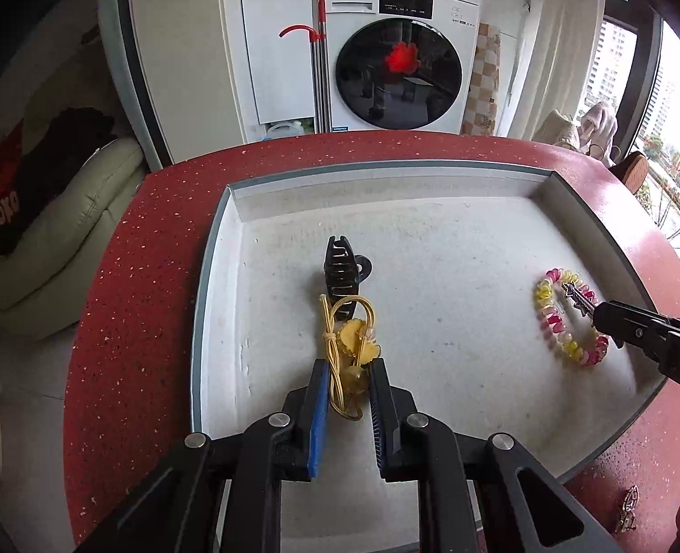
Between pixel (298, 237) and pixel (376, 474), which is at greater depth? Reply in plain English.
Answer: The farther one is pixel (298, 237).
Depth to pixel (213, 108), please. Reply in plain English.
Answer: It's roughly 635mm from the lens.
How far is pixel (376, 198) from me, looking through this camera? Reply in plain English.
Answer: 205mm or so.
